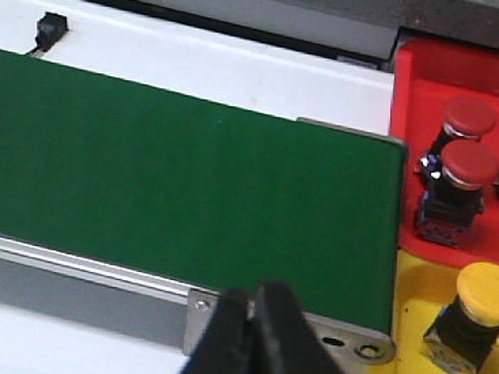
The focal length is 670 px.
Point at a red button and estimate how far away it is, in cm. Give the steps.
Location: (467, 116)
Opposite edges: (444, 104), (493, 128)
Size in pixels = √((493 − 444)² + (128 − 104)²) = 55 px
Physical size ≈ 3.7 cm
Depth = focal length × physical size / size in pixels = 670 × 3.7 / 55 = 45.1 cm
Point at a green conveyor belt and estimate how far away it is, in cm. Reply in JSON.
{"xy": [210, 195], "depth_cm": 40.6}
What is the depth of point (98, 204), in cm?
39.0
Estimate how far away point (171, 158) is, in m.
0.423
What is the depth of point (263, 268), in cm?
37.4
